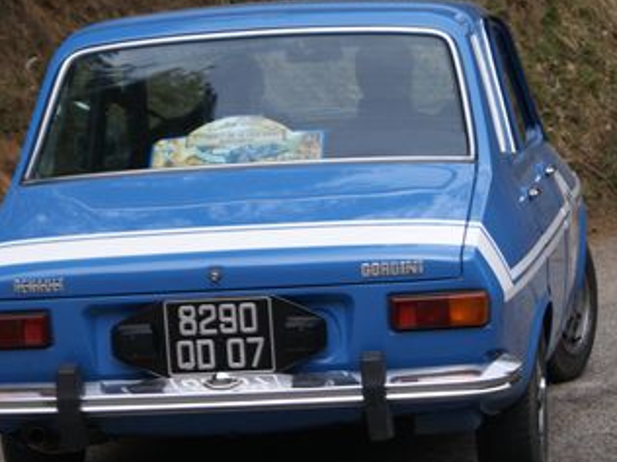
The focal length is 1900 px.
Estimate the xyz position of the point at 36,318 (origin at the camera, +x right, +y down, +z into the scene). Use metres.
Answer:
(-0.90, 0.29, 6.37)

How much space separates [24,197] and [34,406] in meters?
1.04

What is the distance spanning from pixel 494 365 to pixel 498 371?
2cm

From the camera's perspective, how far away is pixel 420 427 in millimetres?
6405

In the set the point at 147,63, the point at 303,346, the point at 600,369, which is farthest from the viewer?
the point at 600,369

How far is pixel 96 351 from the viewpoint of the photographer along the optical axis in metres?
6.34

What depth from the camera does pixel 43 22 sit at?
49.2 feet

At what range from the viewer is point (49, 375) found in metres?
6.37

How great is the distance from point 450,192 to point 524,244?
423 mm

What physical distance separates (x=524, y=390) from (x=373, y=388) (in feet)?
2.03

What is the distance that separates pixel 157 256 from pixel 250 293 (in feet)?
1.14

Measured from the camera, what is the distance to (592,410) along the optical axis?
27.1ft

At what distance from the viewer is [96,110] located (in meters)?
7.46

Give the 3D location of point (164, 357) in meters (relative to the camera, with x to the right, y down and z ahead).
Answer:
(-0.47, 0.41, 6.29)

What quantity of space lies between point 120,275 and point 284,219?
59 centimetres

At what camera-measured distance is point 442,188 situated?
6.66m

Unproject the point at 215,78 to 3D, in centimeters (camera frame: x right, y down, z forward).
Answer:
(-36, -59, 742)

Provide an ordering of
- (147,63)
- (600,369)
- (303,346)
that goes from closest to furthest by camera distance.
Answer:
(303,346) < (147,63) < (600,369)

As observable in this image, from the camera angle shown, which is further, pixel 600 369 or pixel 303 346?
pixel 600 369

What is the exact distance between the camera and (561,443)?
25.0 ft

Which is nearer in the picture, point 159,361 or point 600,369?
point 159,361

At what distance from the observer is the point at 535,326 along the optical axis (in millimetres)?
6867
